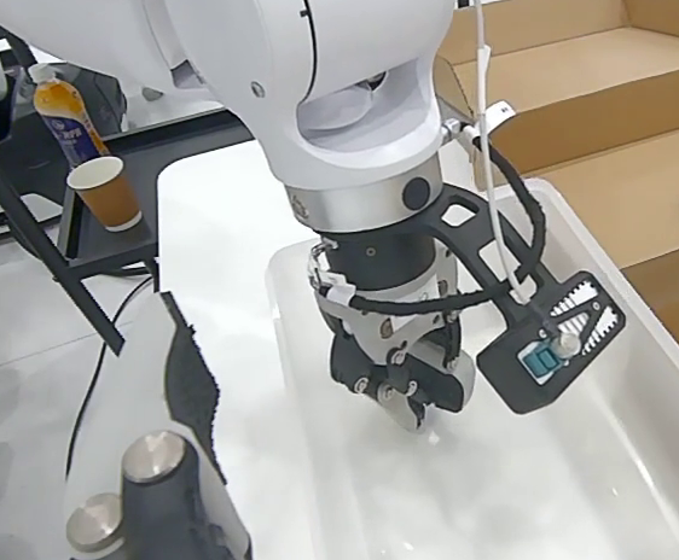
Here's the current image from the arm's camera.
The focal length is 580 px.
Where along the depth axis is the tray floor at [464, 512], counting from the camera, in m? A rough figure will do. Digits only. 0.33
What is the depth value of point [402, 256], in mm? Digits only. 288
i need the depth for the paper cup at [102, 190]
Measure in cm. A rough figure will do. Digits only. 94
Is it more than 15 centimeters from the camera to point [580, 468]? Yes
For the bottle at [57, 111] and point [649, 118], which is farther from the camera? bottle at [57, 111]
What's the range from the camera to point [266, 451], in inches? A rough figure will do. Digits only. 15
